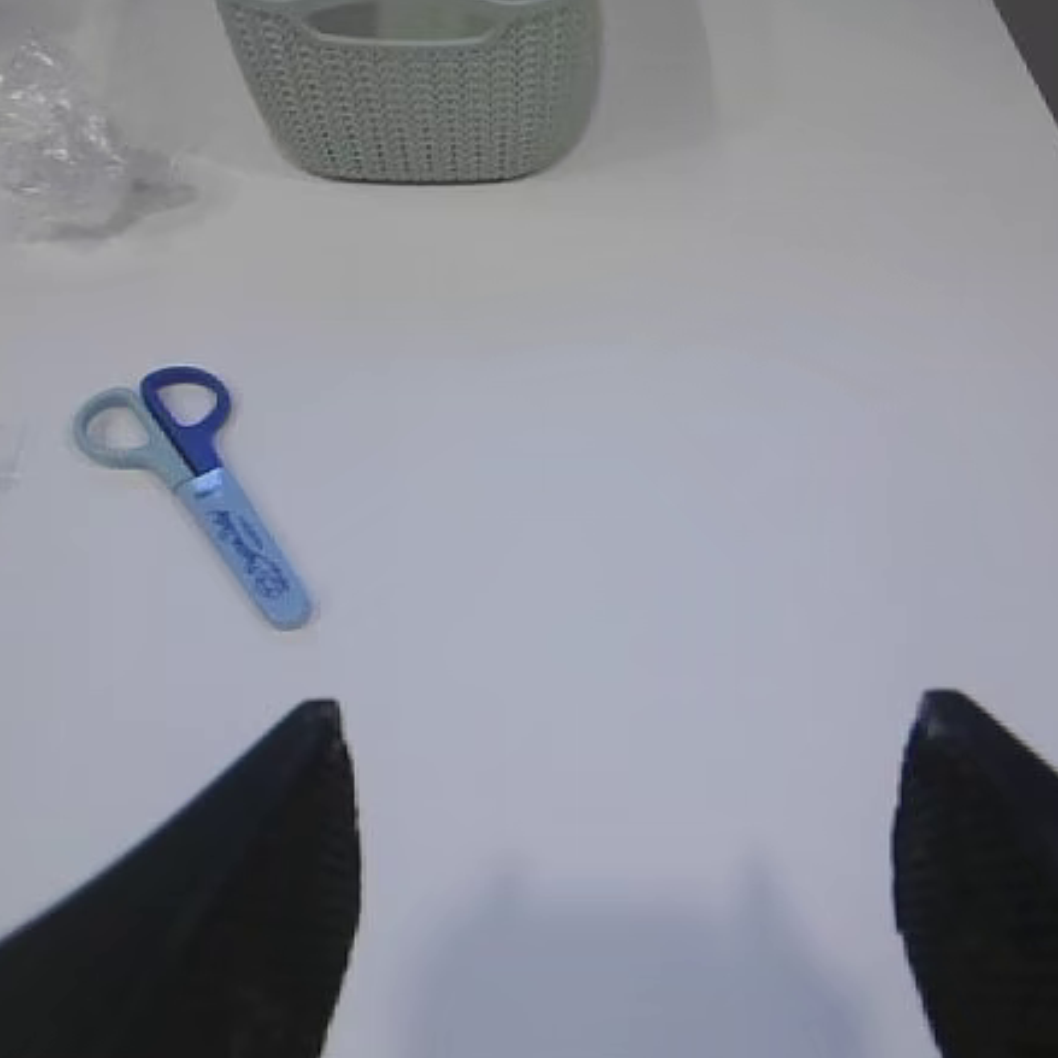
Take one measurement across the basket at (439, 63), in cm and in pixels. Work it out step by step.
Actual size: about 14.4 cm
Opposite edges: (242, 66), (598, 66)
Size in pixels = 598 - 242 = 356 px
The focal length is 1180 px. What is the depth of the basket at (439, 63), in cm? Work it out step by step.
Distance = focal length * actual size / size in pixels = 1180 * 14.4 / 356 = 47.7 cm
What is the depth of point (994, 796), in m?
0.095
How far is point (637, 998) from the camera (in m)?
0.320
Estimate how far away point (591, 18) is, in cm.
48.1
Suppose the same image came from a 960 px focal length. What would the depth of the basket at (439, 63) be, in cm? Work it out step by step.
Distance = focal length * actual size / size in pixels = 960 * 14.4 / 356 = 38.8 cm
